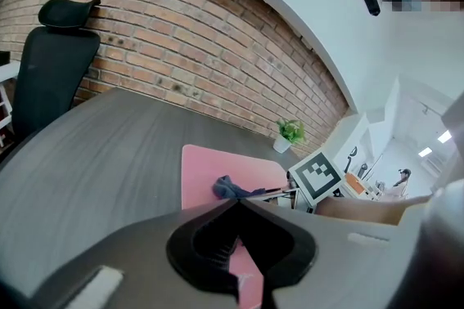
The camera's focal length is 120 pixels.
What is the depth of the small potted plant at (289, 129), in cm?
72.0
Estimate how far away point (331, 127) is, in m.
1.131
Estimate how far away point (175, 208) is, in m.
0.191
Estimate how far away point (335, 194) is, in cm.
16.5
